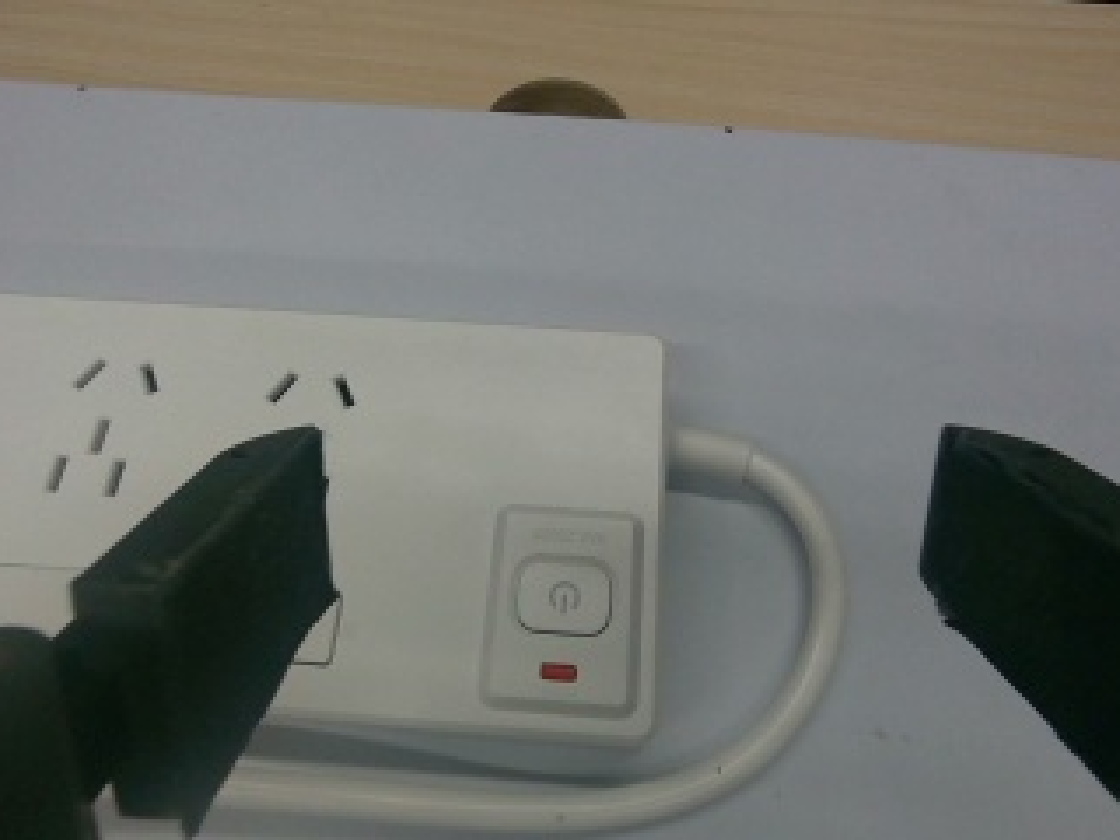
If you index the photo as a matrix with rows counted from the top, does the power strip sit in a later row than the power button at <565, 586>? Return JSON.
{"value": "no"}
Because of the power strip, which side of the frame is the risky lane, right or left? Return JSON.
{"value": "left"}
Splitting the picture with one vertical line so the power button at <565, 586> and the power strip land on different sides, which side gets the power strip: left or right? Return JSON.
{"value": "left"}
